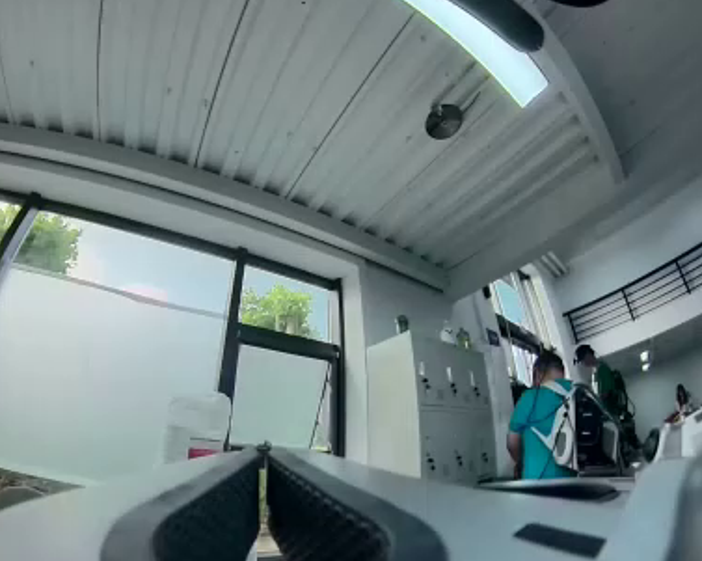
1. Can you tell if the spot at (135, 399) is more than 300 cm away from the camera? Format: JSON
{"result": false}
